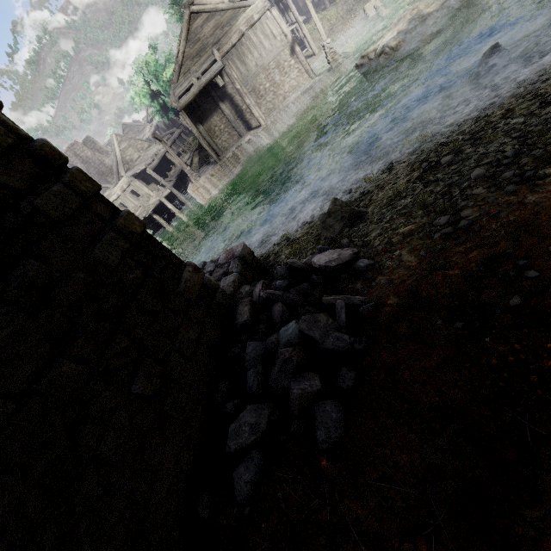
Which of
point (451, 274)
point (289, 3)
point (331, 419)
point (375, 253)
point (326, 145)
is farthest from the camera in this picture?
point (289, 3)

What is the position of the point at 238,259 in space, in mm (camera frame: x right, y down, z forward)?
(-964, -410, 7094)

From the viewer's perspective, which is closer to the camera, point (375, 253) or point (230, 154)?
point (375, 253)

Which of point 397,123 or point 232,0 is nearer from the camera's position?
point 397,123

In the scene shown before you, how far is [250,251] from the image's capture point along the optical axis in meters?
7.64

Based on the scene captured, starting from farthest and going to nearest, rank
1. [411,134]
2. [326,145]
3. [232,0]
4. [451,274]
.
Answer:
[232,0] > [326,145] > [411,134] > [451,274]

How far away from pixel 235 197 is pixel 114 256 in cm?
1636

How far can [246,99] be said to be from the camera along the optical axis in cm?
2062

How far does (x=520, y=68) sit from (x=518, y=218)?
6885 millimetres

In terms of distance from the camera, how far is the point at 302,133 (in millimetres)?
18172

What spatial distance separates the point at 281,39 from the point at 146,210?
1808cm

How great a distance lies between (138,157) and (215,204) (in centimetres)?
1453

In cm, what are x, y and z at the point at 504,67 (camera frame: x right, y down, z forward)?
(660, -598, 792)

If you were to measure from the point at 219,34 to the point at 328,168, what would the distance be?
16.3 metres

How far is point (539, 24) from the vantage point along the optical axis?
8.63 m

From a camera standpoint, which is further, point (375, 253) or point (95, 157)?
point (95, 157)

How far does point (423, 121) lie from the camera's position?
29.2 feet

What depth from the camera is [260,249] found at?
10.2m

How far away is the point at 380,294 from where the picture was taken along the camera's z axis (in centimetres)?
414

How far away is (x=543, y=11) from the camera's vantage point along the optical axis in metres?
9.13

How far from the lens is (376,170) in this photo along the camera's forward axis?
8.41m

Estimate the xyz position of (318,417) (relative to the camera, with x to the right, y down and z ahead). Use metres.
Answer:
(0.49, 1.61, 3.12)

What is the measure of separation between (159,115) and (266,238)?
41.3m
